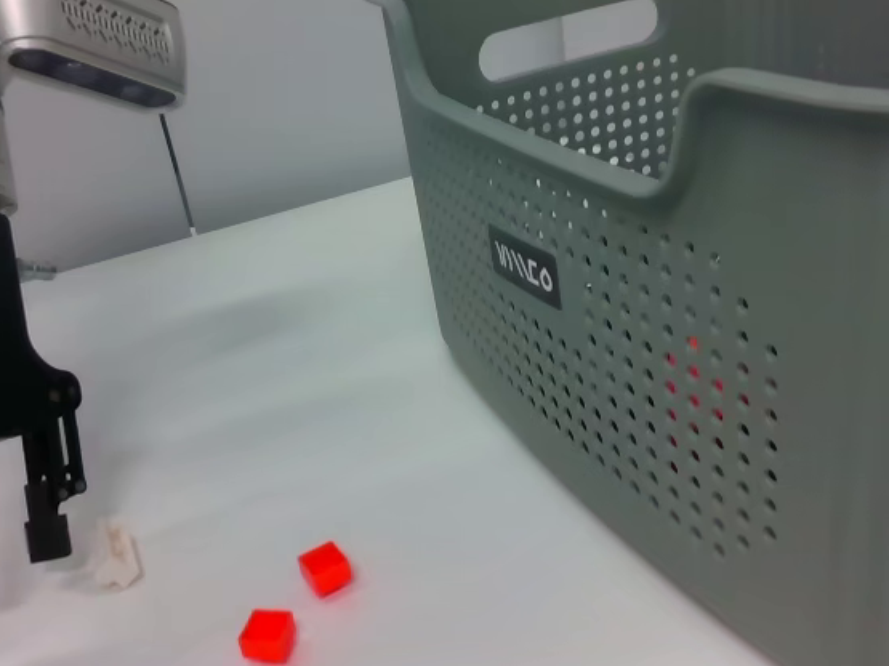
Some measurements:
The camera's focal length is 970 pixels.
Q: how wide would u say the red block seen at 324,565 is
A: 1.7 cm
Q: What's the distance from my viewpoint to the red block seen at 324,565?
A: 38.4 cm
